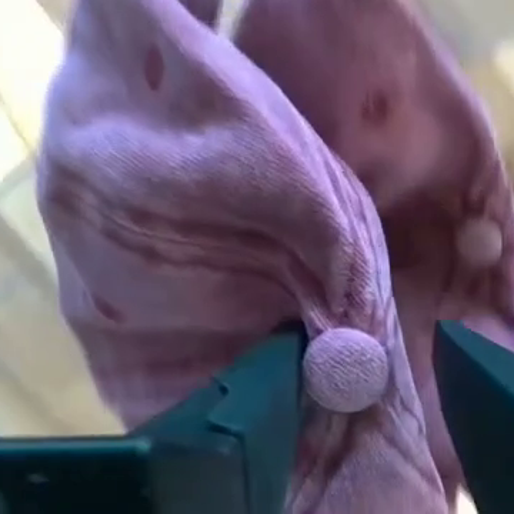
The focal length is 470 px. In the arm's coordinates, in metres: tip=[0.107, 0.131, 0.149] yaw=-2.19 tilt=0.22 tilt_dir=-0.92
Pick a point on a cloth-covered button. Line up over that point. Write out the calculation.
Cloth-covered button: pixel (344, 369)
Spot straight below the gripper: (373, 337)
Gap right in the picture: about -0.009 m
Gap up in the picture: about 0.000 m
Picture right, in the arm's axes = (cos(yaw), sin(yaw)) = (cos(-2.19), sin(-2.19)) = (-0.580, -0.814)
Picture up, in the arm's axes = (-sin(yaw), cos(yaw)) = (0.814, -0.580)
Move = gap right * picture right + gap up * picture up = -0.009 * (-0.580, -0.814) + 0.000 * (0.814, -0.580) = (0.005, 0.007) m
Goal = tip + move = (0.107, 0.131) + (0.005, 0.007) = (0.112, 0.138) m
Length of the move = sqrt(0.005^2 + 0.007^2) = 0.009 m
Lined up to begin with (within 0.02 m)? 0.009 < 0.02, so yes
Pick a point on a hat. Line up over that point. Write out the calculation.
Hat: pixel (223, 213)
Spot straight below the gripper: (373, 337)
Gap right in the picture: about -0.034 m
Gap up in the picture: about 0.029 m
Picture right, in the arm's axes = (cos(yaw), sin(yaw)) = (cos(-2.19), sin(-2.19)) = (-0.580, -0.814)
Picture up, in the arm's axes = (-sin(yaw), cos(yaw)) = (0.814, -0.580)
Move = gap right * picture right + gap up * picture up = -0.034 * (-0.580, -0.814) + 0.029 * (0.814, -0.580) = (0.043, 0.011) m
Goal = tip + move = (0.107, 0.131) + (0.043, 0.011) = (0.150, 0.142) m
Length of the move = sqrt(0.043^2 + 0.011^2) = 0.044 m
Lined up to begin with (within 0.02 m)? 0.044 >= 0.02, so no
